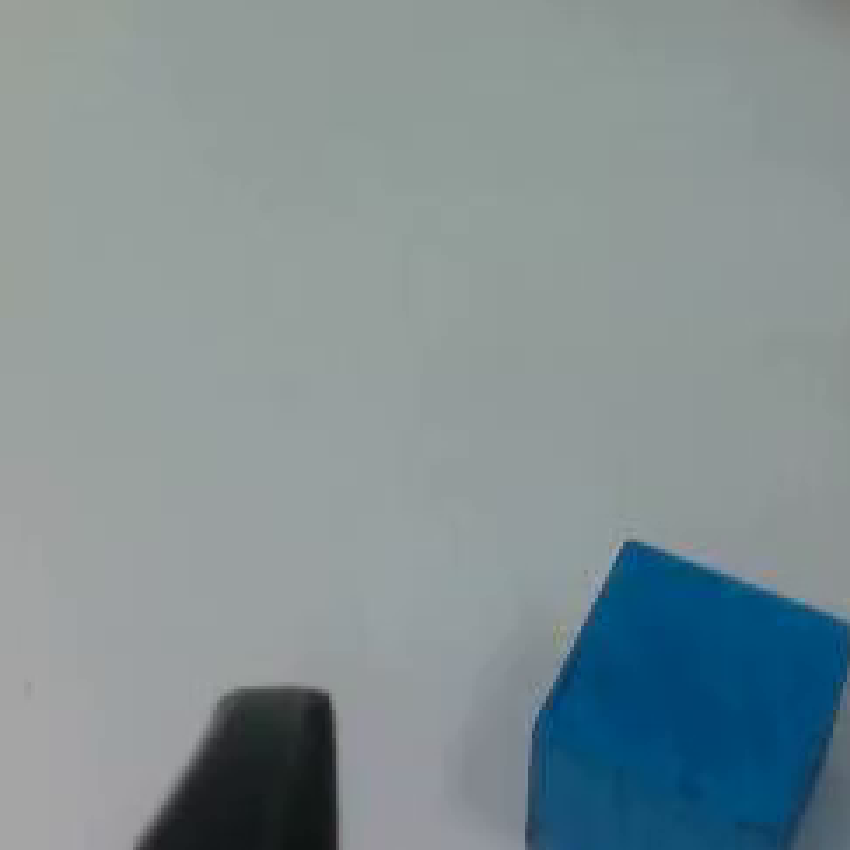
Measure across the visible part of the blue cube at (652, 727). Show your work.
Real span ≈ 5.0 cm
Edge pixels: (553, 689), (811, 789)
Span in pixels = √((811 − 553)² + (789 − 689)²) = 277 px
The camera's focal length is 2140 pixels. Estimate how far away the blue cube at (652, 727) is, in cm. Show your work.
Distance from the camera = focal length × real span / span in pixels = 2140 × 5.0 / 277 = 38.6 cm
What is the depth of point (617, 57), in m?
0.605
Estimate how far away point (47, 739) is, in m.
0.458
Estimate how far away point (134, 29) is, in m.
0.615
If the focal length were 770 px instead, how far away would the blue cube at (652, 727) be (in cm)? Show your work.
Distance from the camera = focal length × real span / span in pixels = 770 × 5.0 / 277 = 13.9 cm
